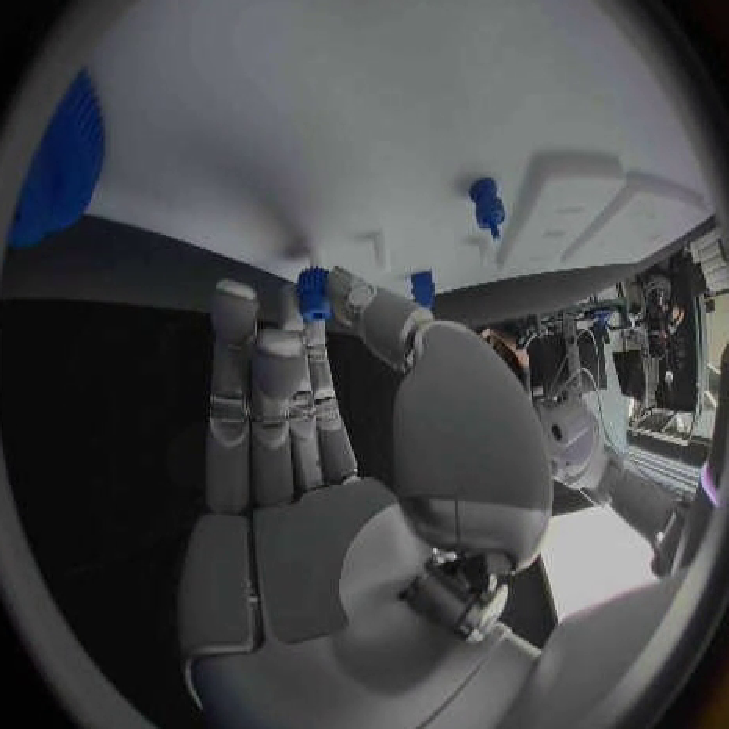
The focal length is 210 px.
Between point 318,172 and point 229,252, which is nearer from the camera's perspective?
point 318,172

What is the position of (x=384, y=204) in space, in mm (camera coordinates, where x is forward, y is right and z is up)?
(90, 10, 62)

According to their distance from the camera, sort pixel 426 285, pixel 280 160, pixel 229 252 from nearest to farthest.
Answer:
1. pixel 280 160
2. pixel 229 252
3. pixel 426 285

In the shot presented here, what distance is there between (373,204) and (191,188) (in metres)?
0.080

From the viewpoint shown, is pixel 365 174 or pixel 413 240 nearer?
pixel 365 174

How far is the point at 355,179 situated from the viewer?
73mm

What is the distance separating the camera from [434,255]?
0.146 metres

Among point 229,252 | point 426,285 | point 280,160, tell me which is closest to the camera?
point 280,160

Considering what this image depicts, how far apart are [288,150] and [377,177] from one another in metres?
0.037

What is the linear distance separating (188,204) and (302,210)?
0.171 ft

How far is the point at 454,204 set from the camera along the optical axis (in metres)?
0.091

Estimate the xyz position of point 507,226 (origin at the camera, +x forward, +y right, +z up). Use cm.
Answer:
(10.6, 9.2, 7.0)

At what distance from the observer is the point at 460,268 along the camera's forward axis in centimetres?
17.1

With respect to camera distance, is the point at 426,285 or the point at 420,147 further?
the point at 426,285

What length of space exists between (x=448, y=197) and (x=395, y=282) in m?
0.107

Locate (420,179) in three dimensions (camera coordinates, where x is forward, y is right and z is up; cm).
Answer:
(7.6, 2.4, 6.4)

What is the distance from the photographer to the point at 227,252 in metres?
0.100

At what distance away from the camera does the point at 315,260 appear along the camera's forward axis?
5.20 inches

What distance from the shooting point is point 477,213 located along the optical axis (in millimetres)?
79

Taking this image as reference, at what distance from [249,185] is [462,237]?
12.5 cm

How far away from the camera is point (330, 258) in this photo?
0.443 ft

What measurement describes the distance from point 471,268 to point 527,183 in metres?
0.106

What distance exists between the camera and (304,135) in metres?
0.051
